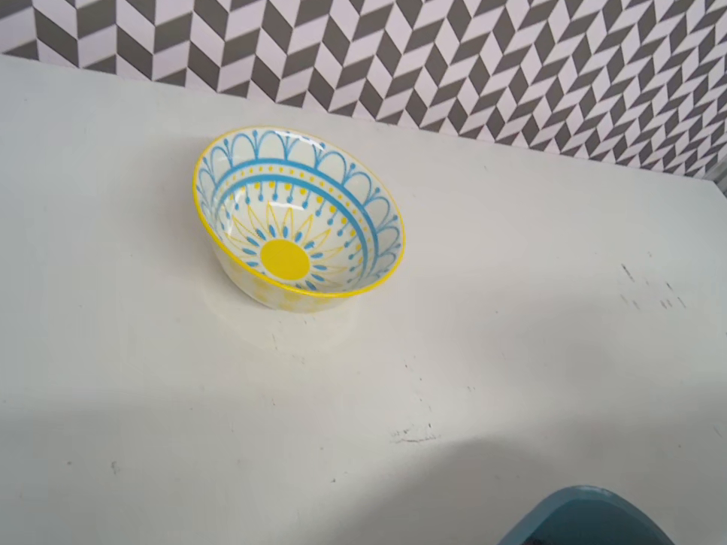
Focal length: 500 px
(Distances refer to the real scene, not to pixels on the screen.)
<question>Compute the norm of the vector from the point at (173, 543) to the point at (560, 467). Reply in plain English.</question>
<answer>That's roughly 24.7 cm.</answer>
<question>Compute the depth of the point at (100, 62) in camera coordinates. Reply in plain English.</question>
<answer>38.0 cm or so.</answer>
<question>how far is the point at (156, 498) from the point at (654, 410) in real life
Reply in plain English.</question>
<answer>Just about 37.4 cm.</answer>
<question>What's the spatial distance between the point at (175, 23) and the point at (100, 62)? Reply in plain English.</question>
<answer>The distance is about 6.3 cm.</answer>
<question>For my depth test, please say which of the point at (156, 498) and the point at (654, 410) is the farther object. Reply in plain English.</question>
<answer>It's the point at (654, 410).</answer>
<question>Need depth of the point at (560, 467) from the camera. Reply in plain English.</question>
<answer>It's about 33.4 cm away.</answer>
